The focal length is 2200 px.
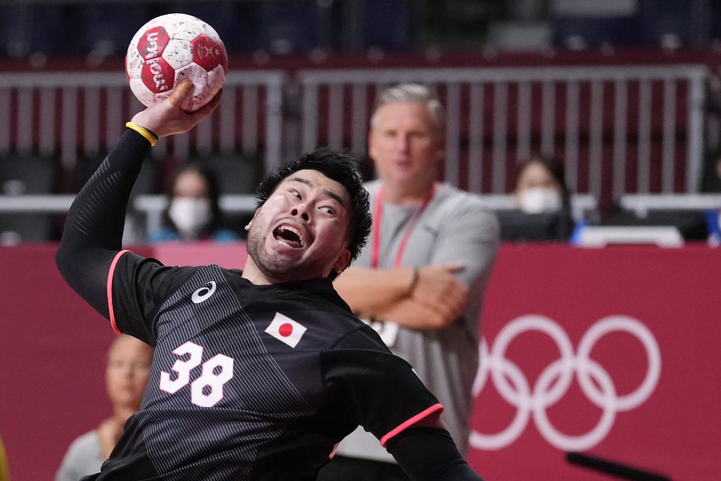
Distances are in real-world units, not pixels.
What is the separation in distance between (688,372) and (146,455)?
17.8 ft

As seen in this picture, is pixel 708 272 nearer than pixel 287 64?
Yes

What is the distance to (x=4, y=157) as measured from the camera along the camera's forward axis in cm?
2042

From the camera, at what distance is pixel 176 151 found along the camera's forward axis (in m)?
21.3

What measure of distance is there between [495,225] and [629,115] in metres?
11.4

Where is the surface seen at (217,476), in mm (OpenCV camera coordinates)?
(-347, 574, 5355)

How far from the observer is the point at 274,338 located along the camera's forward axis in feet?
18.3

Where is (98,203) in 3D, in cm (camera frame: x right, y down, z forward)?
(-71, -10, 594)

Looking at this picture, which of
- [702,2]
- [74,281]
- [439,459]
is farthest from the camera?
[702,2]

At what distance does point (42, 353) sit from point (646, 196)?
7.10 metres

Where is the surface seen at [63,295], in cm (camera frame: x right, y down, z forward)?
(-155, 29, 1147)

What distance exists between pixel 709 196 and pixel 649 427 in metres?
6.12

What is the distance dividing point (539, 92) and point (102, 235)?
14.1 m

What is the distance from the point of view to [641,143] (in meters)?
19.6

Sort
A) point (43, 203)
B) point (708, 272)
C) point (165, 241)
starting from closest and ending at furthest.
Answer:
point (708, 272) < point (165, 241) < point (43, 203)

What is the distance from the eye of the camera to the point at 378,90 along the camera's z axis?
797 inches

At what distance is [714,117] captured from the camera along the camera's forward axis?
1912 centimetres

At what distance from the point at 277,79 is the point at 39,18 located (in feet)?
16.8

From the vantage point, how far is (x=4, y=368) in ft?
37.2

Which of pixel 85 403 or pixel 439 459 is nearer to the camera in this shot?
pixel 439 459

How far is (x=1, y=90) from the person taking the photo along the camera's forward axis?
71.5 ft

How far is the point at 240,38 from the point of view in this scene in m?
23.3

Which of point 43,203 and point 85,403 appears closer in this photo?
point 85,403
